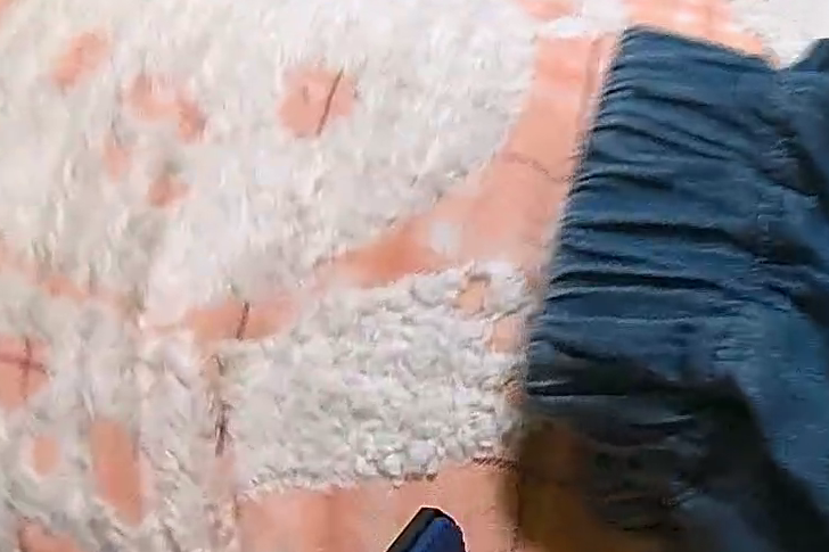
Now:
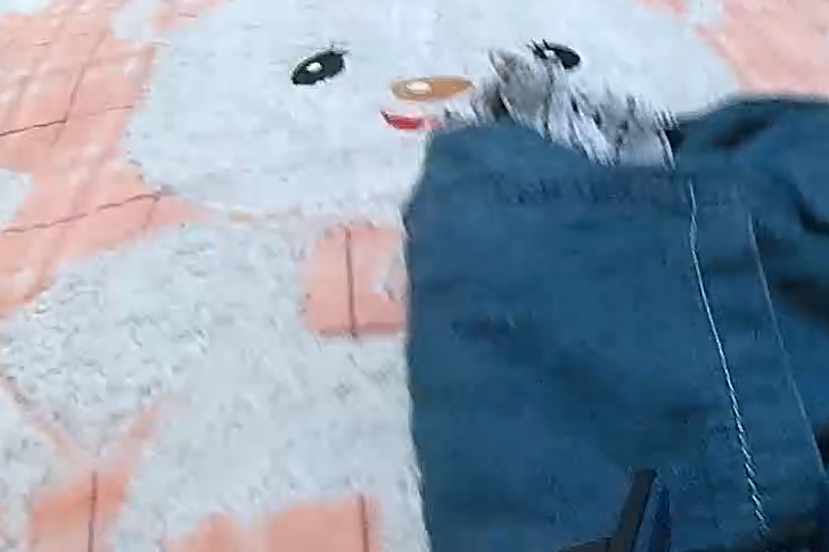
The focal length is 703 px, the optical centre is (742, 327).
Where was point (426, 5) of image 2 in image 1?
out of view
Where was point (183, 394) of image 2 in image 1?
out of view
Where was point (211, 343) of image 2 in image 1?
out of view
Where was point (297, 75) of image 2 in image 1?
out of view
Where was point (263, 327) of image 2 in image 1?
out of view
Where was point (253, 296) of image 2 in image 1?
out of view
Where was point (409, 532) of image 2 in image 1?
out of view
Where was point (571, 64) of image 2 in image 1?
out of view
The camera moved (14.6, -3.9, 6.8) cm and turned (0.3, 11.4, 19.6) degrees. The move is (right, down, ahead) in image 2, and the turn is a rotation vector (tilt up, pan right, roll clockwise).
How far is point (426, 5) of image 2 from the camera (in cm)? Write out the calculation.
In image 1: out of view, so can't triangulate
Depth by eye ≈ 32.4 cm
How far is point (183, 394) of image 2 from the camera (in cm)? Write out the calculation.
In image 1: out of view, so can't triangulate
Depth by eye ≈ 14.1 cm
